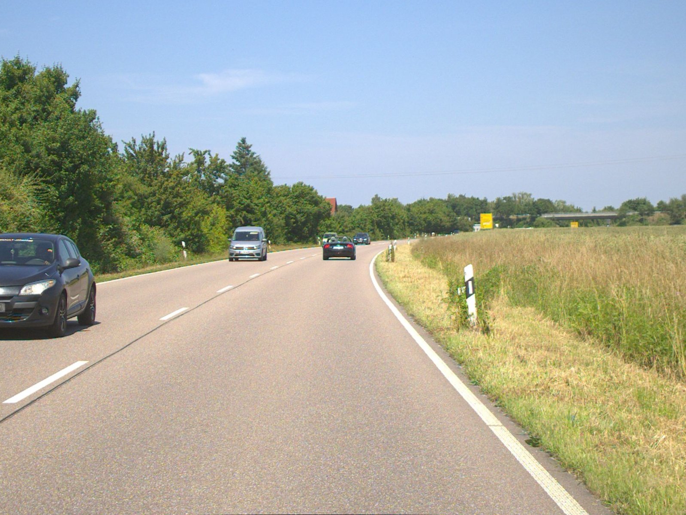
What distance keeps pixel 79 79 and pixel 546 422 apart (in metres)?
49.5

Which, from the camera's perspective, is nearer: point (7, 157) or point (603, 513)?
point (603, 513)

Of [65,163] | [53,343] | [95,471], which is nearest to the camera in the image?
[95,471]

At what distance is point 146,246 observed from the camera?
66.9m

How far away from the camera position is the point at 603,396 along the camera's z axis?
13.0 meters

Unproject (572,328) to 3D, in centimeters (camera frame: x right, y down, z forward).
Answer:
(340, 104, 2190)

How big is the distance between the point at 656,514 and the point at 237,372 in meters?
8.39

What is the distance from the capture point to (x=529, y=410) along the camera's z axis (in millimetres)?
11875

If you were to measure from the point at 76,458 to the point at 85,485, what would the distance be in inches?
37.7

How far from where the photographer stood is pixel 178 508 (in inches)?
314

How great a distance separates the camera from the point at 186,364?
16313mm

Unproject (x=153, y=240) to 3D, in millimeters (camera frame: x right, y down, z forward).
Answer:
(-8845, -786, 68398)

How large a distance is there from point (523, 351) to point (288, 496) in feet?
29.2

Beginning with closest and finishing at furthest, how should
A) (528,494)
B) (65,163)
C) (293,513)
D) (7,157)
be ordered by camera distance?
(293,513)
(528,494)
(7,157)
(65,163)

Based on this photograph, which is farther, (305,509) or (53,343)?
(53,343)

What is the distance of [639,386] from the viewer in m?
14.3

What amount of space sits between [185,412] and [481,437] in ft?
8.81

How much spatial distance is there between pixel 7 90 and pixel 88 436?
142 ft

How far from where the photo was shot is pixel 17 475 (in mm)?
9014

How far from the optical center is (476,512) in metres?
8.01

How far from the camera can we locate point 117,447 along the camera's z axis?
33.6ft

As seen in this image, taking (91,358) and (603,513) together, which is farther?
(91,358)

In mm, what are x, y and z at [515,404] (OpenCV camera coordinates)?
(1455, 1231, 12441)
